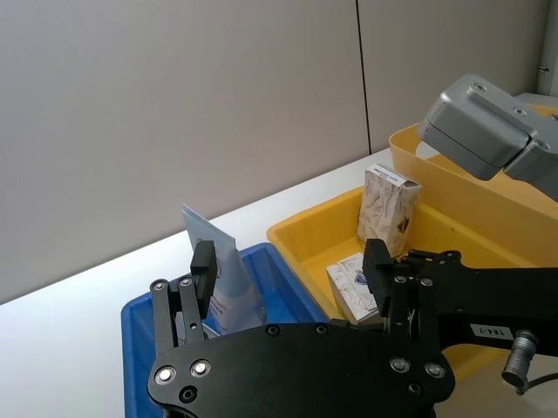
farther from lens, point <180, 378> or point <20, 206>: point <20, 206>
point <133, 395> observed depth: 276 mm
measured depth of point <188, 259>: 514 mm
